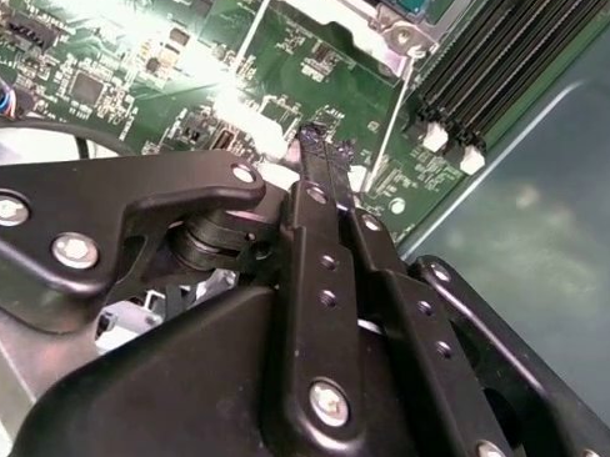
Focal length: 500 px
How far is the spot at x=74, y=397 from where the picture was taken?
a) 7.9cm
b) 5.5cm

b

Estimate how far the thin metal locking lever at x=255, y=28 lies from the cpu cover at x=370, y=19 in the physical scene.
a) 2.7cm
b) 6.9cm
c) 11.1cm
d) 4.3cm

d

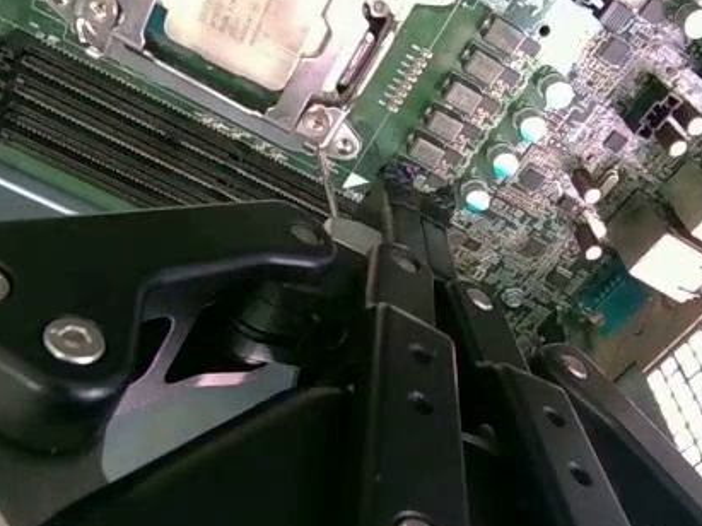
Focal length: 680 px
How far is the thin locking lever at x=327, y=181 from where the picture was taken?
a) 42.7cm
b) 11.3cm
c) 22.0cm
d) 83.0cm

c

Estimate how far the thin locking lever at x=327, y=181 lies from the cpu cover at x=380, y=26 in the physical scene.
a) 28.0cm
b) 9.1cm
c) 15.9cm
d) 5.1cm

d

